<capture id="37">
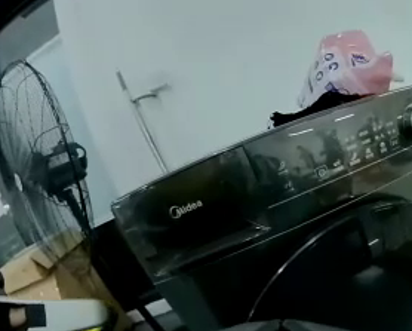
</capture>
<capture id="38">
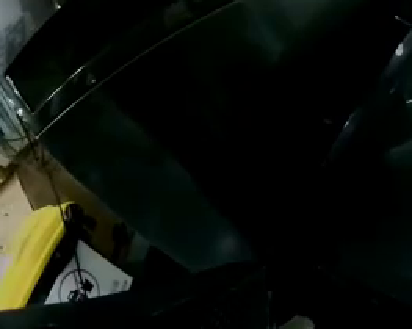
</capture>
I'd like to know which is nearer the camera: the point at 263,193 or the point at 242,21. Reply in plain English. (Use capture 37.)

That would be the point at 263,193.

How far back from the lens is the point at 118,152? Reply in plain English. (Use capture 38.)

Roughly 14.4 cm.

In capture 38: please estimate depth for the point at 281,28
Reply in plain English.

Its depth is about 9.5 cm.

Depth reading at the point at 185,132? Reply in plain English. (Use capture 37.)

The depth is 102.4 cm.

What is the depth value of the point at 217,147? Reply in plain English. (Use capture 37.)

Estimated at 101.7 cm.

